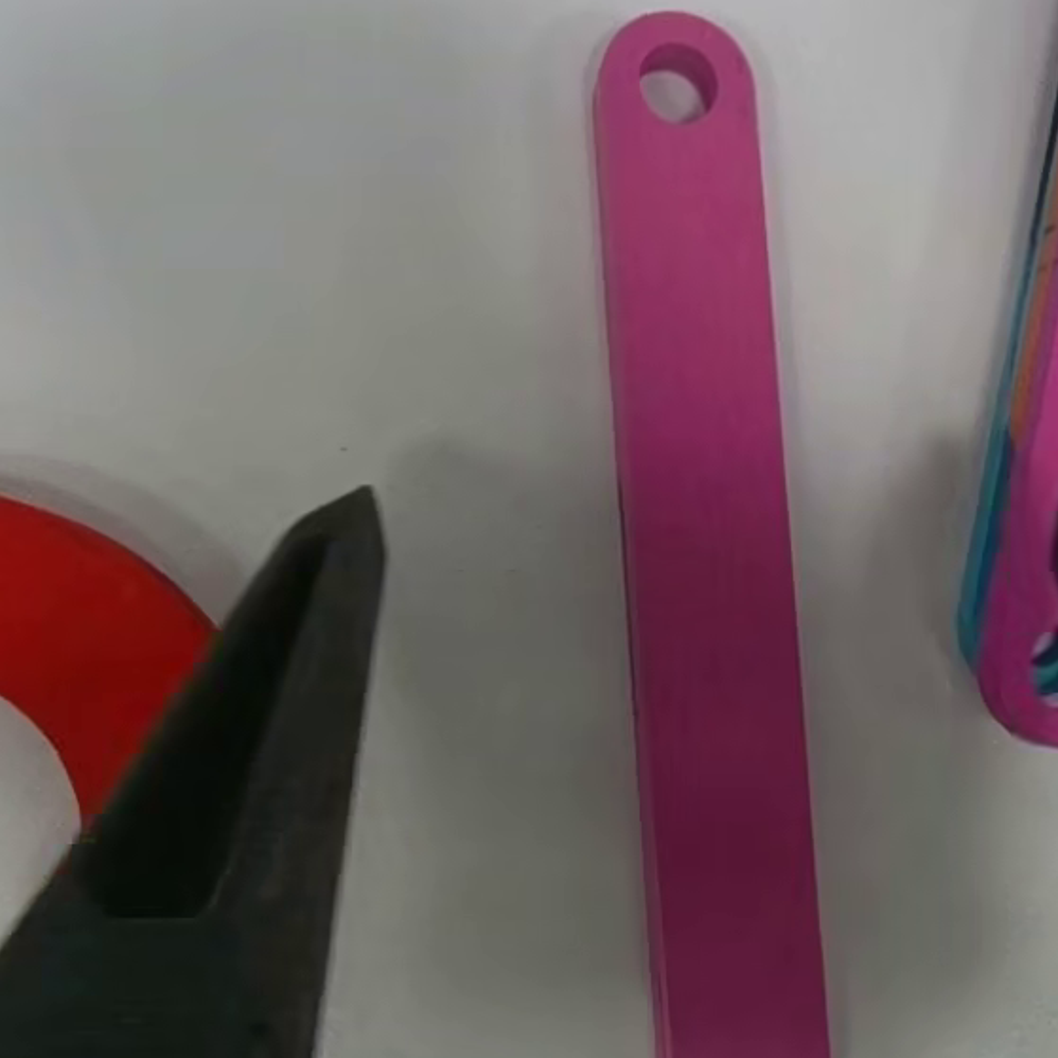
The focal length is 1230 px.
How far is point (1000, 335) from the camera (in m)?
0.15
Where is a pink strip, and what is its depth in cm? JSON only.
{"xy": [735, 943], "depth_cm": 12.8}
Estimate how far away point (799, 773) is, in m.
0.13
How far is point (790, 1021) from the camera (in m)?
0.13
